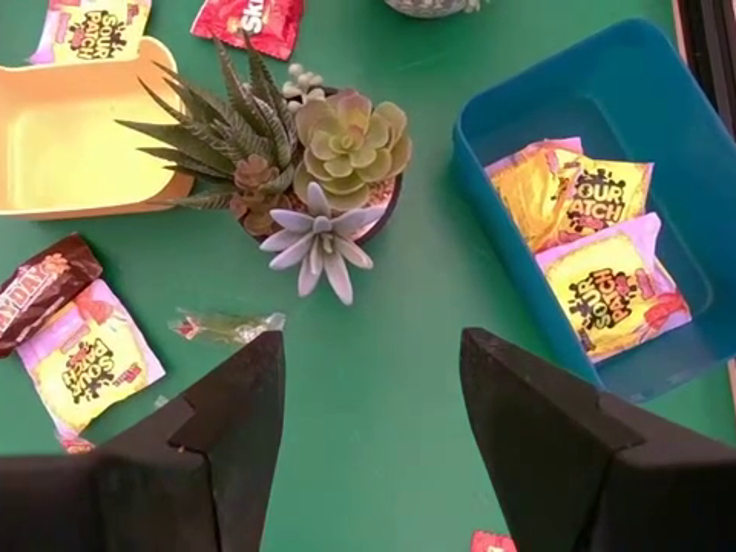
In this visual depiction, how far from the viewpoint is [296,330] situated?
1.069 ft

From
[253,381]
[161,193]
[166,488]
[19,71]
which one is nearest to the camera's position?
[166,488]

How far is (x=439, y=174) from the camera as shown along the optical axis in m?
0.343

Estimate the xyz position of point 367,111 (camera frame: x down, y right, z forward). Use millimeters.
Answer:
(-89, -1, 269)

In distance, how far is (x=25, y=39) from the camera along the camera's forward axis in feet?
1.127

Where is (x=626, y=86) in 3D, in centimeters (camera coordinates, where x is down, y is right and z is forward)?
(-11.8, 16.0, 32.4)

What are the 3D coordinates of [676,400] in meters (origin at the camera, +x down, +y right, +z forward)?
(0.079, 0.193, 0.331)

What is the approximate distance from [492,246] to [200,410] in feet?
0.948

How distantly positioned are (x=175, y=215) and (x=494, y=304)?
0.223m

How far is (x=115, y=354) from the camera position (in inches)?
12.23

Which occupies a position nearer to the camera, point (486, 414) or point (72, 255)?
point (486, 414)

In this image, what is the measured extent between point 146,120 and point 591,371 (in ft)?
1.054

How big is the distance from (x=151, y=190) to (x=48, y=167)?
0.078 m

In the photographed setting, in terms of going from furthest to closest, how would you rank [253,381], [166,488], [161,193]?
[161,193]
[253,381]
[166,488]

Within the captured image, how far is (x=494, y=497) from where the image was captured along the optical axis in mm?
318

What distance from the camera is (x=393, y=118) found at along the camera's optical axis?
0.269 metres

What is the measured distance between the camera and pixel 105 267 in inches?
12.83

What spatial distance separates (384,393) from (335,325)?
0.054 m

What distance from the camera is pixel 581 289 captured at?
31.6 centimetres

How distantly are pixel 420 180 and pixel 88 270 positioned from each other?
231 millimetres

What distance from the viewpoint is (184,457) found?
5.5cm

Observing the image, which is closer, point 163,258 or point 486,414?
point 486,414
